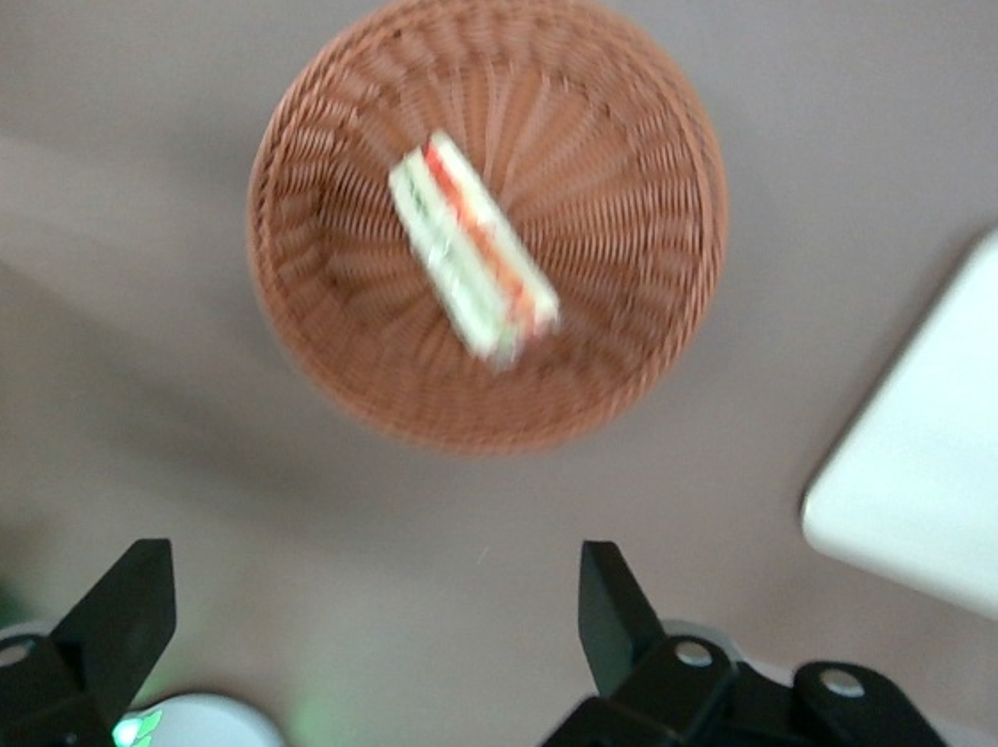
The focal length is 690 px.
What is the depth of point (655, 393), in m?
0.514
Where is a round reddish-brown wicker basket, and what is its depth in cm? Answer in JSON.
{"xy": [584, 132], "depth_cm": 44.4}
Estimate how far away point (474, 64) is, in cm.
42.9
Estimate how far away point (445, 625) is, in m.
0.601
